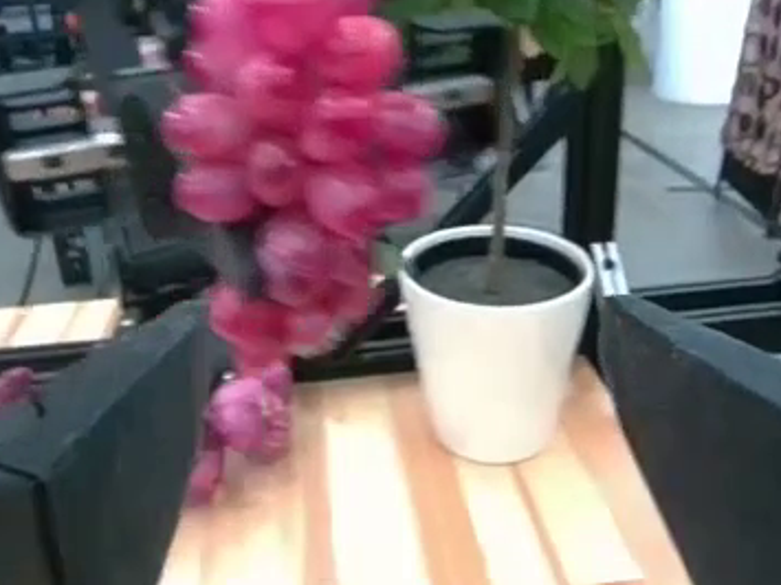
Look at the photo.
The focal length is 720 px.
the potted plant seen at x=498, y=344 along-axis offset from the jaw tips (inches): 11.9
the potted plant seen at x=498, y=344 side relative to gripper (left/right): right
